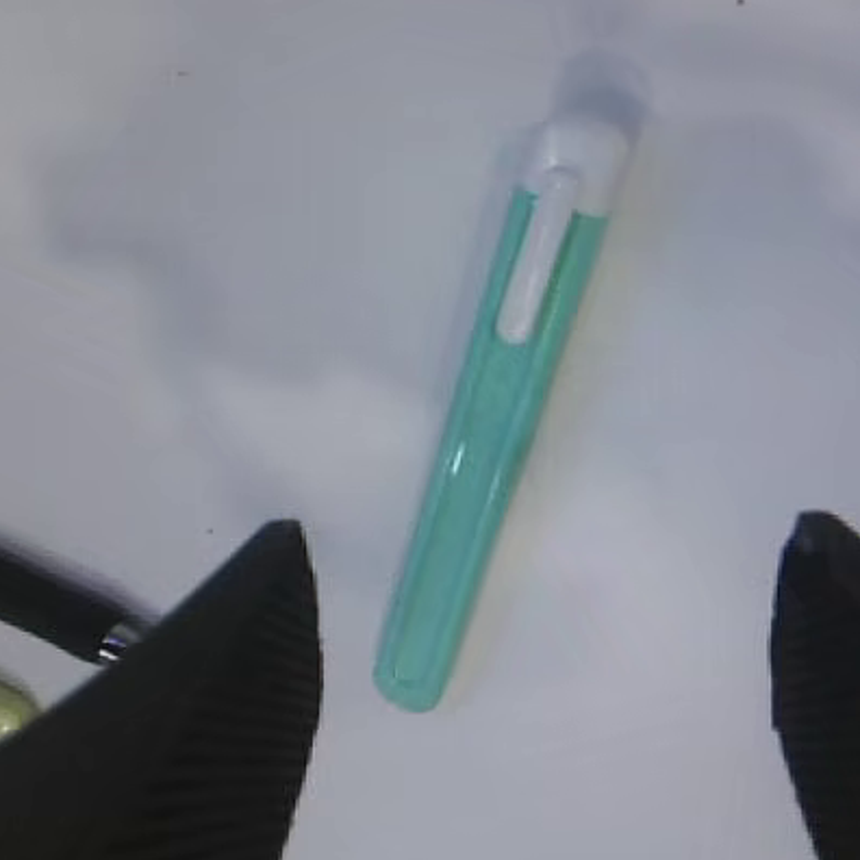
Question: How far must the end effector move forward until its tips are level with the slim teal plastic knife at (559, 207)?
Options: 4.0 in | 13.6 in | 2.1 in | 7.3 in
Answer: 2.1 in

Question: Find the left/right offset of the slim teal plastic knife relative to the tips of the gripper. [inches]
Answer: 0.2 in right

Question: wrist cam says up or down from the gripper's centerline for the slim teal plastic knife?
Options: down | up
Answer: up

